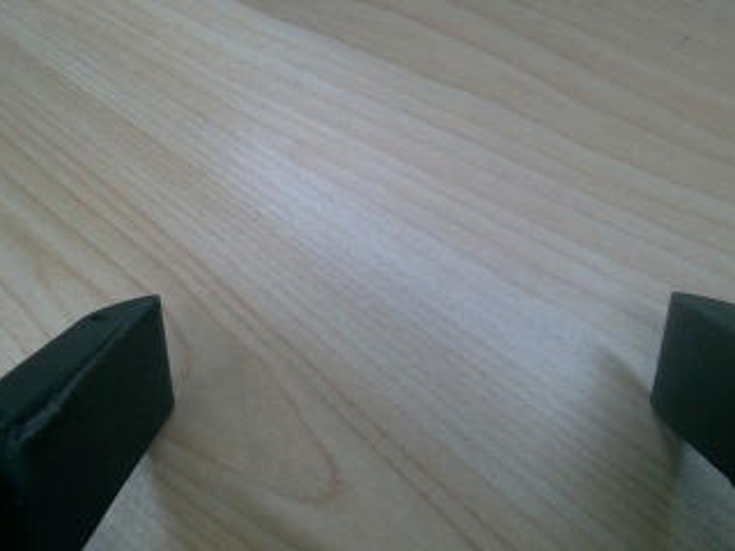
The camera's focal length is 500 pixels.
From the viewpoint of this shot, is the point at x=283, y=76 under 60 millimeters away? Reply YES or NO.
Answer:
NO
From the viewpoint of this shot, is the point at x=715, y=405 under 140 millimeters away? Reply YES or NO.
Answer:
YES
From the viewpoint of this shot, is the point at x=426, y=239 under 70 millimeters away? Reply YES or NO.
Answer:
NO
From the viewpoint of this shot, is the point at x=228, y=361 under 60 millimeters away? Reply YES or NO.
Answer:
NO
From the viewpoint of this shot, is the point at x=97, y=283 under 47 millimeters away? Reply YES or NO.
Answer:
NO
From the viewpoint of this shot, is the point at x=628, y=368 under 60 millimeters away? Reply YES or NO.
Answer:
NO
